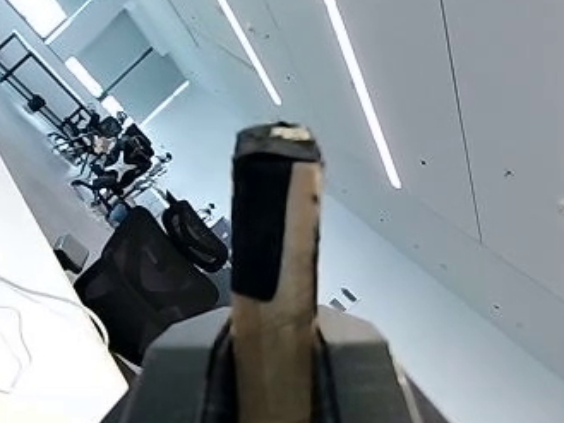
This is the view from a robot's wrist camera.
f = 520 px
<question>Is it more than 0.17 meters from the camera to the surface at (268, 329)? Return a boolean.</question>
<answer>False</answer>
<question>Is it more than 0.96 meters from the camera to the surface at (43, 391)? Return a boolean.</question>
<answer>False</answer>
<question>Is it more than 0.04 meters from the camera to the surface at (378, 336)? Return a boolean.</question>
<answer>True</answer>
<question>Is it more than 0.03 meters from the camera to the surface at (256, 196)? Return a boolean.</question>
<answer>True</answer>
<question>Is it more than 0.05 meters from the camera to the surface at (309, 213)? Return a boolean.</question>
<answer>True</answer>
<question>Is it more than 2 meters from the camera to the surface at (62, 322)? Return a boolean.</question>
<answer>False</answer>
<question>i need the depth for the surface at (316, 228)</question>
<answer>The photo places the surface at (316, 228) at a depth of 0.073 meters.</answer>
